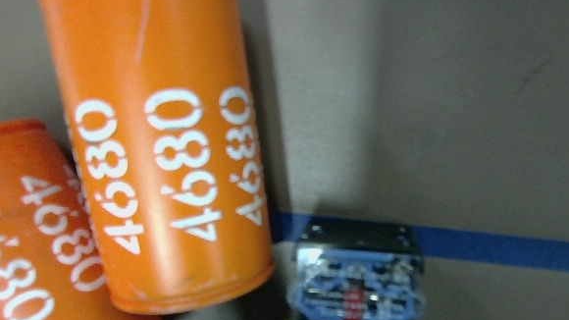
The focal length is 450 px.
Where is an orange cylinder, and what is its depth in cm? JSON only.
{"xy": [149, 52], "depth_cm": 9.6}
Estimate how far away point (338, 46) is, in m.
0.13
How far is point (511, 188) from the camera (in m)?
0.14
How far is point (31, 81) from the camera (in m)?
0.14
